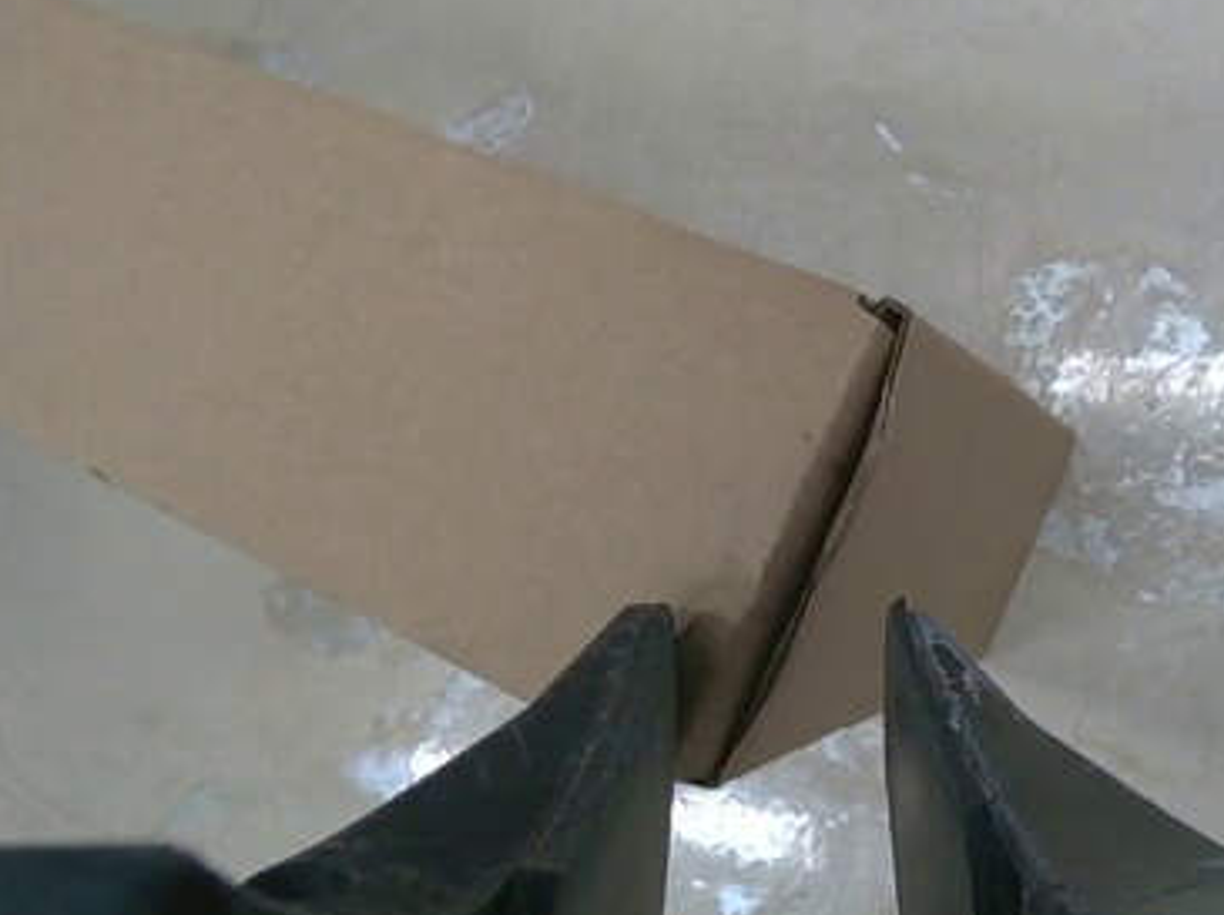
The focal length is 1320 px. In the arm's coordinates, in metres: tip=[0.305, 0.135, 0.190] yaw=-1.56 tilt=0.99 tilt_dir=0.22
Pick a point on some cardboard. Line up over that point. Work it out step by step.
Cardboard: pixel (487, 403)
Spot straight below the gripper: (798, 633)
Gap right in the image ≈ -0.037 m
Gap up in the image ≈ 0.028 m
Image right, in the arm's axes = (cos(yaw), sin(yaw)) = (cos(-1.56), sin(-1.56)) = (0.011, -1.000)
Image up, in the arm's axes = (-sin(yaw), cos(yaw)) = (1.000, 0.011)
Move = gap right × image right + gap up × image up = -0.037 × (0.011, -1.000) + 0.028 × (1.000, 0.011) = (0.028, 0.037) m
Goal = tip + move = (0.305, 0.135) + (0.028, 0.037) = (0.333, 0.172) m
Length of the move = √(0.028² + 0.037²) = 0.046 m
Lined up before moving (within 0.02 m)? 0.046 ≥ 0.02, so no
